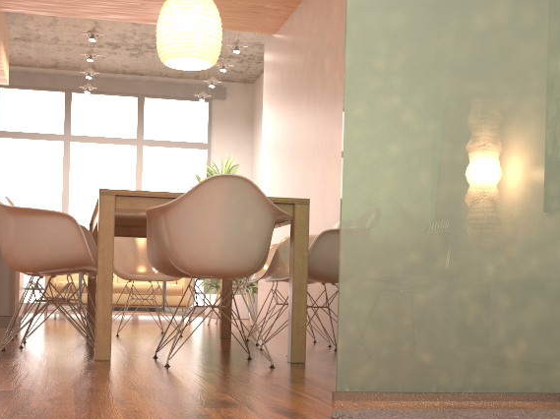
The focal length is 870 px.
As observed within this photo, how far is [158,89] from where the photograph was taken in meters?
12.5

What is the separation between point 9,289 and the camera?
273 inches

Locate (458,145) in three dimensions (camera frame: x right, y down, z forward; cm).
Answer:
(59, -21, 295)

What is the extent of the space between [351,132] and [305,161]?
13.9 ft

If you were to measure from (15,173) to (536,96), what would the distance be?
1003cm

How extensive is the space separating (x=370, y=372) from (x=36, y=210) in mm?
1977

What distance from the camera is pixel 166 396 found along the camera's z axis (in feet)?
8.91

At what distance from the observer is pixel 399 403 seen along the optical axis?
2.74 m

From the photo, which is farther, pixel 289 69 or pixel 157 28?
pixel 289 69

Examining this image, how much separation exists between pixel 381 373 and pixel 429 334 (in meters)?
0.21

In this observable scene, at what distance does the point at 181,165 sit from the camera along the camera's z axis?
12546mm

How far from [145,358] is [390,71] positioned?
2.04 meters

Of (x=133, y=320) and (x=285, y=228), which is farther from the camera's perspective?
(x=133, y=320)

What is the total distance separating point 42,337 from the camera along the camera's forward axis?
5.69 meters

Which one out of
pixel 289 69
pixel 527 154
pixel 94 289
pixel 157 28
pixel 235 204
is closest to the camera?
pixel 527 154

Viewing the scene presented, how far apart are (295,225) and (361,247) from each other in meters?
1.46

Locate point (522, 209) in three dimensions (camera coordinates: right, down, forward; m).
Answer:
(0.81, 0.01, 2.98)

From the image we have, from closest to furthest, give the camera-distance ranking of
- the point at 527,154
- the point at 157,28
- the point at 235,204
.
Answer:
the point at 527,154 → the point at 235,204 → the point at 157,28

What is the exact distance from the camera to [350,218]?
284 centimetres

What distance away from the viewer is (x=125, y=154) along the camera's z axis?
12361 millimetres

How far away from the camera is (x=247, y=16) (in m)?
7.88

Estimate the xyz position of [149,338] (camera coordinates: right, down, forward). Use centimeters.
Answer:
(-91, 90, 595)

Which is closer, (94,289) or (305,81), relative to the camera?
(94,289)
